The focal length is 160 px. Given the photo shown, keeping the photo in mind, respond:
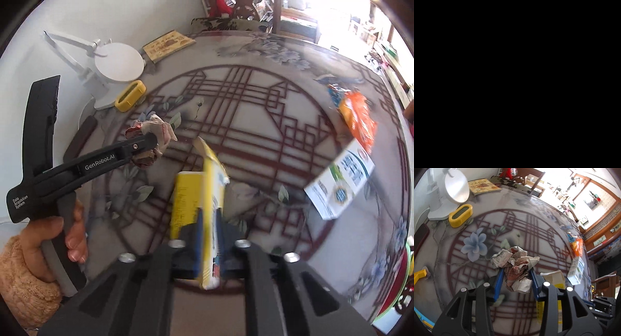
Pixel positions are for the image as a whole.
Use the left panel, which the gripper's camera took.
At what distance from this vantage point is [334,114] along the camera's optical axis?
20.3 cm

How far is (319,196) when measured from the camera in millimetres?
149

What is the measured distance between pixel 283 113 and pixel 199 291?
0.979ft

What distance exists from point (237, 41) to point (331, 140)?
0.38 m

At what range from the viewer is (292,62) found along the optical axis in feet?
0.86

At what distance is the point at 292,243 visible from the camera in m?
0.17

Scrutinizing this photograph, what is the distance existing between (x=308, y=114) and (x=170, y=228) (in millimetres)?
287

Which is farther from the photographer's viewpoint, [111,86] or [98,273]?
[111,86]

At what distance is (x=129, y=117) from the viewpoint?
12.46 inches

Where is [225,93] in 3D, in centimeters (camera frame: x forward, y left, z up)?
(26.9, -3.3, 15.1)

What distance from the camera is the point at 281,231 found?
17.7 centimetres

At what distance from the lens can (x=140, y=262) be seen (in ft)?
0.23

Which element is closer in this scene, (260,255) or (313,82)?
(260,255)

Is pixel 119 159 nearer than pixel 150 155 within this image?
Yes

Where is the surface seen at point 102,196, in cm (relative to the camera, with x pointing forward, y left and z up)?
(26.5, 20.9, -4.5)

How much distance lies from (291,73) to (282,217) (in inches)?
11.46

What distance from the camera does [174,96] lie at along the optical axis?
299 millimetres

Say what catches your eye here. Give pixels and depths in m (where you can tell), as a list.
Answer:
- flattened yellow carton [186,198]
- orange snack wrapper [358,121]
- paper wad [158,129]: 0.178 m
